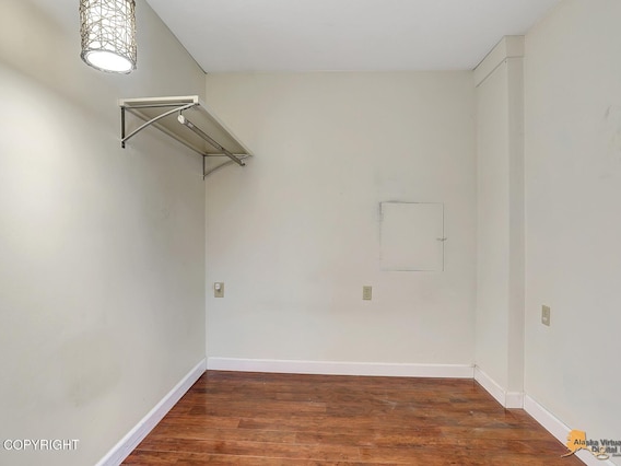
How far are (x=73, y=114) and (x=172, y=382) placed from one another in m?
1.69

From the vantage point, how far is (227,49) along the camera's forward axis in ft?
7.22

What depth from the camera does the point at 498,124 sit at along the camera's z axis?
7.03 ft

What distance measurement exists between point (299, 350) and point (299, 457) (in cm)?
97

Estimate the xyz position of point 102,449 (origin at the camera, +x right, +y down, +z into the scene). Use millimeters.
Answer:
(-969, 1006, 1400)

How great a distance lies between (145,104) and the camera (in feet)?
4.84

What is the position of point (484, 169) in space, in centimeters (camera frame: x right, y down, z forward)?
(134, -49, 233)

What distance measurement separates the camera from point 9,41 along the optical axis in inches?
38.8

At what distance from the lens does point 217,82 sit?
8.34 ft

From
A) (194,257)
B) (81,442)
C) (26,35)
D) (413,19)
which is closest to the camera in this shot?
(26,35)

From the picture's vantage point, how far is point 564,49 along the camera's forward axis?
1.68 metres

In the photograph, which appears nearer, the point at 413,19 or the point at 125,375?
the point at 125,375

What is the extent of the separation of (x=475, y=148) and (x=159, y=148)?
2337mm

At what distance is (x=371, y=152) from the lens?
8.13 ft

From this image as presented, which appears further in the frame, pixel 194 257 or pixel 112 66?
pixel 194 257

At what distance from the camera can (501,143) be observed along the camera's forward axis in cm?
211

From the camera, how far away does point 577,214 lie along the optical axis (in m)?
1.59

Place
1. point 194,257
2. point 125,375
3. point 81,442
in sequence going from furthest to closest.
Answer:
point 194,257 > point 125,375 > point 81,442

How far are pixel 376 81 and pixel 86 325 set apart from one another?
2519 mm

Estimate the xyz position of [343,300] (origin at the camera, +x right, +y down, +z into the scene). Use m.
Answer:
(0.28, 0.56, 2.50)

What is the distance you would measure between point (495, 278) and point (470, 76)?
162 cm

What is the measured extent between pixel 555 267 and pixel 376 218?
1.18 meters

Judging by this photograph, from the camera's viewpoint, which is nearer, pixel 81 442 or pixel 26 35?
pixel 26 35
